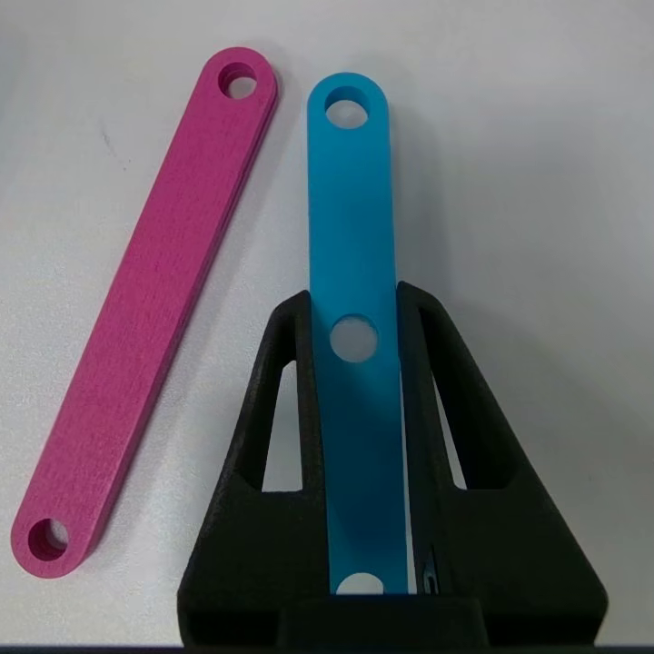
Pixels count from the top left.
**Question:** Roughly how far is the pink strip at pixel (150, 299) from the blue strip at pixel (350, 210) in the actual scene? Use a full sentence.
**Answer:** The distance separating the pink strip at pixel (150, 299) and the blue strip at pixel (350, 210) is roughly 4.9 cm.

**Question:** How wide must the gripper open to fit around the pink strip at pixel (150, 299)? Use a full sentence.
**Answer:** The breadth of the pink strip at pixel (150, 299) is about 2.0 cm.

**Question:** how far away is the pink strip at pixel (150, 299) from the camera in this shot
Use a full sentence.
**Answer:** From where the picture was taken, the pink strip at pixel (150, 299) is about 13.5 cm away.

**Question:** Give the true size of the pink strip at pixel (150, 299) along its longest axis. Use a full sentence.
**Answer:** Measured along its longest side, the pink strip at pixel (150, 299) is about 12.8 cm.

